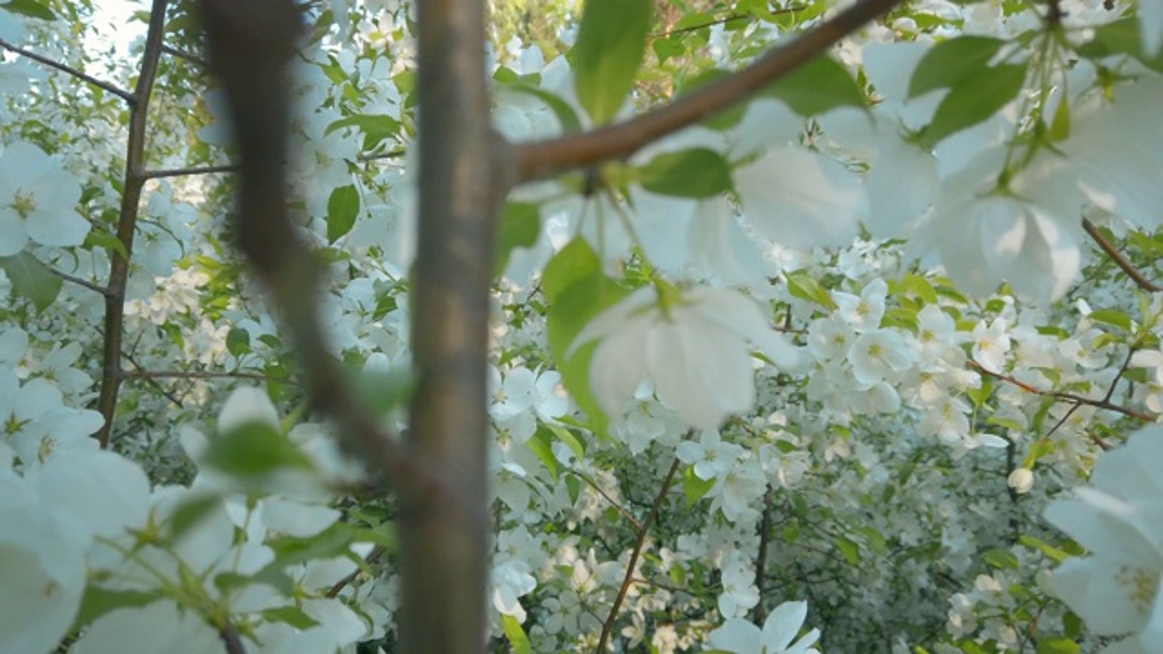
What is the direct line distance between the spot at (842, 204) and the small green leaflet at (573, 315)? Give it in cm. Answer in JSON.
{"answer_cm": 8.7}
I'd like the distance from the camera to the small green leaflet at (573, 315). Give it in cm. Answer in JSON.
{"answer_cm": 52.3}
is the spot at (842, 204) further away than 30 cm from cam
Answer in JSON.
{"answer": true}
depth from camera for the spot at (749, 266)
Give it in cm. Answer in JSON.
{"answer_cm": 54.1}
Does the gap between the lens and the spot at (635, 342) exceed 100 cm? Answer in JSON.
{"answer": false}
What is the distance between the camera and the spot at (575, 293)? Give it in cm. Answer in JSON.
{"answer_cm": 52.3}
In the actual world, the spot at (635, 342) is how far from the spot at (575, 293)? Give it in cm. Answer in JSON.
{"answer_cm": 2.7}
